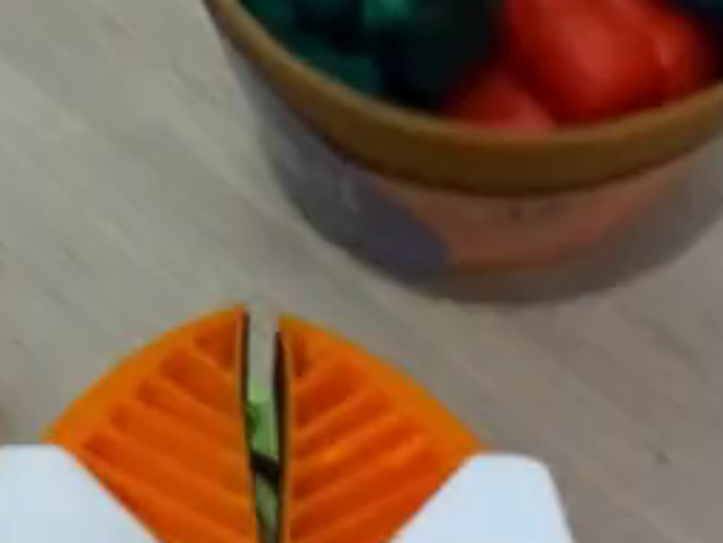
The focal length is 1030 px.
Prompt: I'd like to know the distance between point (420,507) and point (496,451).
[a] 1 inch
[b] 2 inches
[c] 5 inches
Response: [c] 5 inches

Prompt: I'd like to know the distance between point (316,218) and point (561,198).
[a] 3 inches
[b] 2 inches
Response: [a] 3 inches

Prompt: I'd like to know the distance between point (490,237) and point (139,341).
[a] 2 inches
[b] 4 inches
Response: [b] 4 inches

